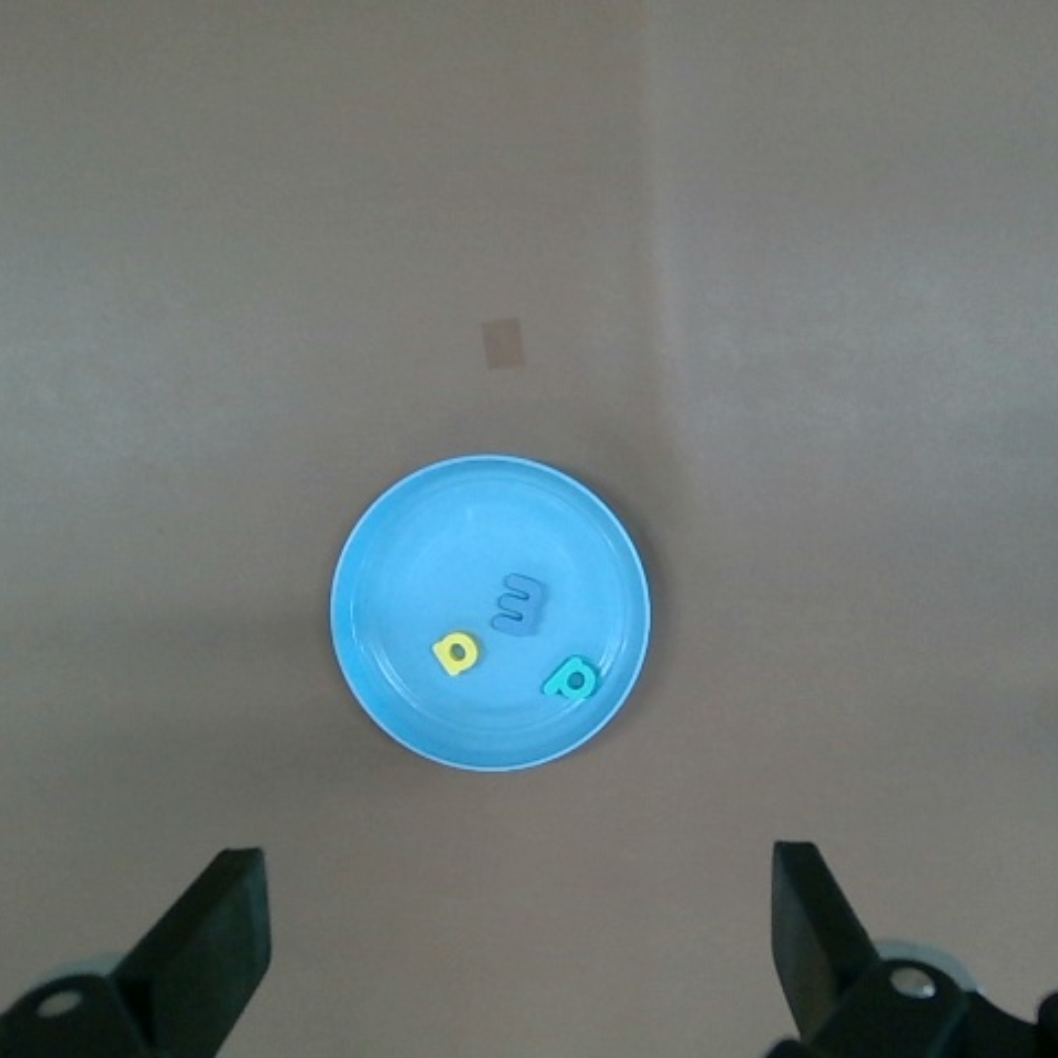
How wide should I open the fingers to get around the blue plate located at [490, 549]?
A) 3.6 inches
B) 7.8 inches
B
Report the depth value at the blue plate located at [490, 549].
A) 37.7 inches
B) 6.9 inches
C) 12.1 inches
D) 21.4 inches
D
